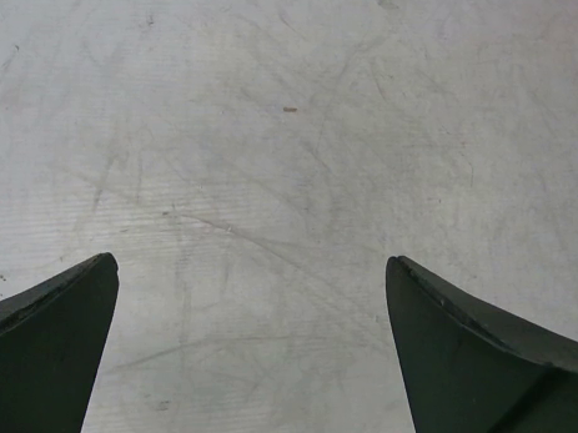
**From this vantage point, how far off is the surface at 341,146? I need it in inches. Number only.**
15.0

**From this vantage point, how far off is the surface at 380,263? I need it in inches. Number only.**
14.8

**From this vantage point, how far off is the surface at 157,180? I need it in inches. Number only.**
13.6

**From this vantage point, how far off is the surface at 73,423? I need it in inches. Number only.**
4.5

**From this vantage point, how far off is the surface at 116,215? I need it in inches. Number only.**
13.3

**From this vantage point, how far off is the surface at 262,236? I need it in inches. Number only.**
14.1

